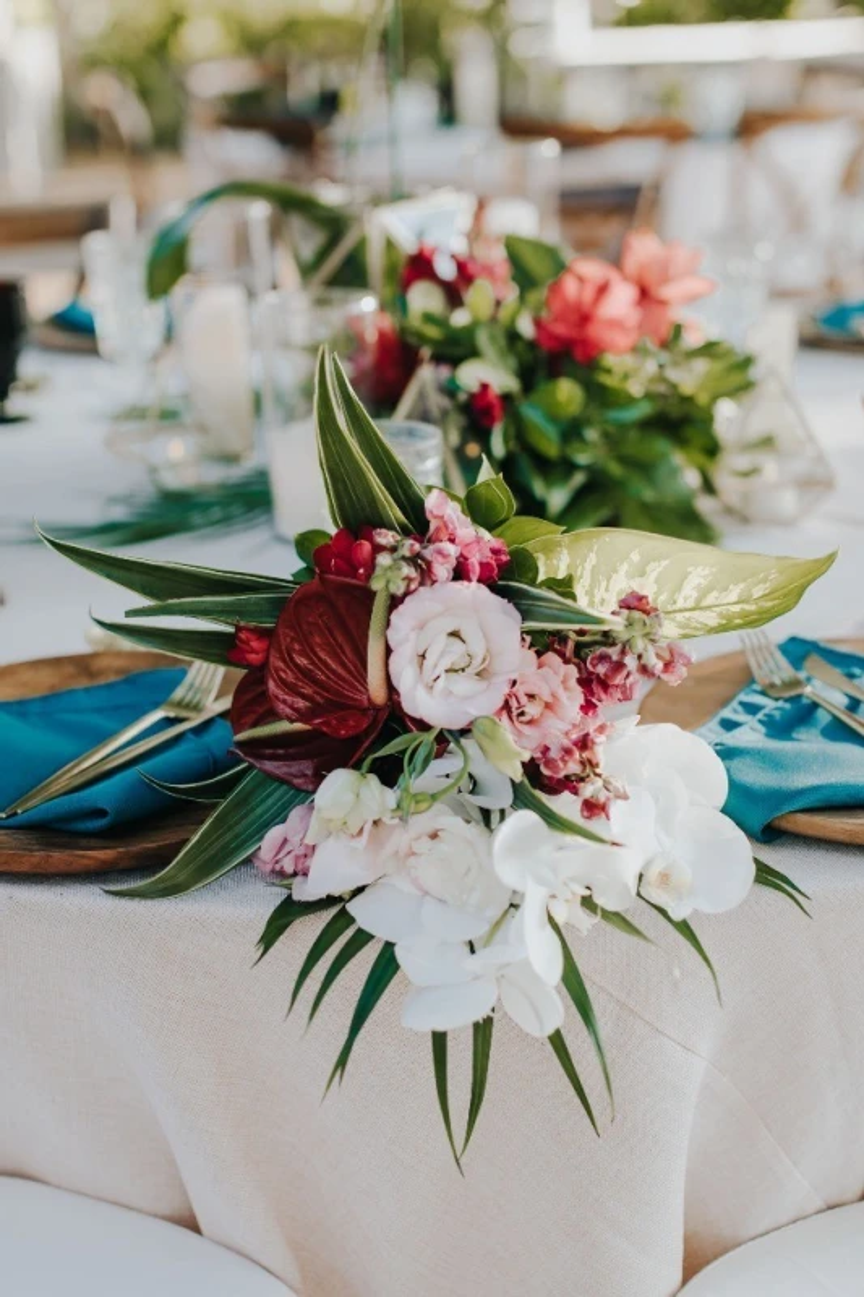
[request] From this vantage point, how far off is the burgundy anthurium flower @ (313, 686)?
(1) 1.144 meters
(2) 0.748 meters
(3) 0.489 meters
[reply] (1)
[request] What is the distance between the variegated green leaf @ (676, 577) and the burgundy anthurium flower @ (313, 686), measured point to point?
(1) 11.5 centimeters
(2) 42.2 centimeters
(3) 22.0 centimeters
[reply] (3)
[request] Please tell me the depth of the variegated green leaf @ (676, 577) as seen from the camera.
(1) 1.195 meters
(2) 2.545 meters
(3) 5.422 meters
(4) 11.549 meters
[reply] (1)
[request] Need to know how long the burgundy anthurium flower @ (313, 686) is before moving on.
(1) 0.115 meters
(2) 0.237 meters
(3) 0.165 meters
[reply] (1)
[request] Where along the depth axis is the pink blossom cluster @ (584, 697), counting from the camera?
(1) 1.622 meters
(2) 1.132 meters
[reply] (2)
